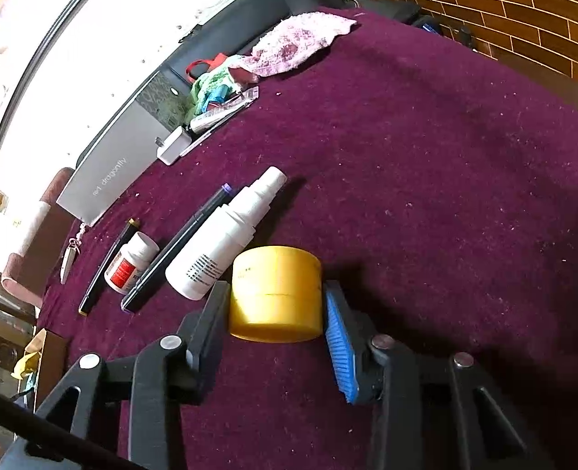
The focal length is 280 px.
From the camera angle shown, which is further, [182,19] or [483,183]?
[182,19]

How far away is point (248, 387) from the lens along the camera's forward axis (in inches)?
4.82

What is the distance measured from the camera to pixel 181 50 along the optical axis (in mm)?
1105

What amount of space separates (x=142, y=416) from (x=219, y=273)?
0.393 ft

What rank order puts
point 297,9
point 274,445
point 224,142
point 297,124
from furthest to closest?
point 297,9
point 224,142
point 297,124
point 274,445

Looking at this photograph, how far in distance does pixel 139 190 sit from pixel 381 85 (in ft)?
1.174

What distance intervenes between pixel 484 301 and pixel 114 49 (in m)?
1.789

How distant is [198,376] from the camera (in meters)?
0.069

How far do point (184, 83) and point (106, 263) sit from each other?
3.865ft

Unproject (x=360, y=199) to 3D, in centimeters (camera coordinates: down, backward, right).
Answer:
(-1.9, -14.5, 3.8)

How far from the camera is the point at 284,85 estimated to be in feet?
0.912

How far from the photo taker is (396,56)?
18.6 centimetres

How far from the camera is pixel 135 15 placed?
97.4 cm

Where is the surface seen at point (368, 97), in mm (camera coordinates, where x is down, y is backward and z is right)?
(-102, -186, 61)

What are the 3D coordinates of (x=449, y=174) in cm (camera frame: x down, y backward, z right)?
(-2.8, -11.9, 8.0)

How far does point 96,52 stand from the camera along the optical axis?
41.06 inches

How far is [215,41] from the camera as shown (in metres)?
1.075

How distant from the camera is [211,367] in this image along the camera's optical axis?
7.8 cm

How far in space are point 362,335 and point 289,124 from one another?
194 millimetres

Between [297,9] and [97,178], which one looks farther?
[297,9]

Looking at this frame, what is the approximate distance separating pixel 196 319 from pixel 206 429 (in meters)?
0.081

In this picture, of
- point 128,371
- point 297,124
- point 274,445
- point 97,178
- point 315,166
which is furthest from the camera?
point 97,178

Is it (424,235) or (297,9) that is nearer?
(424,235)
